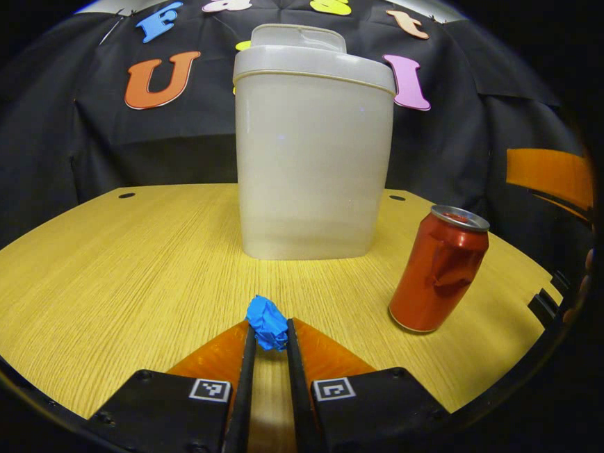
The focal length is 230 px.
<question>What depth would a depth sensor at the camera report for point [386, 320] (inches)? Number only.</question>
<answer>7.6</answer>
<question>Point [104, 321] further away than point [315, 242]?</question>
<answer>No</answer>
<question>how far away is point [427, 263] from the camera in this shot
Measure in inches. Number only.</question>
<answer>6.0</answer>
<question>Any idea how far point [427, 263] is from point [315, 242] (inches)? Number only.</question>
<answer>6.0</answer>
<question>Give the 3D distance separating point [386, 320] and point [104, 321]. Measure in inches. Number only.</question>
<answer>11.0</answer>
<question>Does the camera see point [245, 130] from a shorter distance than point [430, 217]?</question>
<answer>No</answer>
<question>Please report the distance between the lens and point [390, 227]. Measure in inches. Number only.</question>
<answer>16.7</answer>
<question>Please determine how far apart point [245, 130] and point [430, 217] are. Measure in inches. Number only.</question>
<answer>7.8</answer>
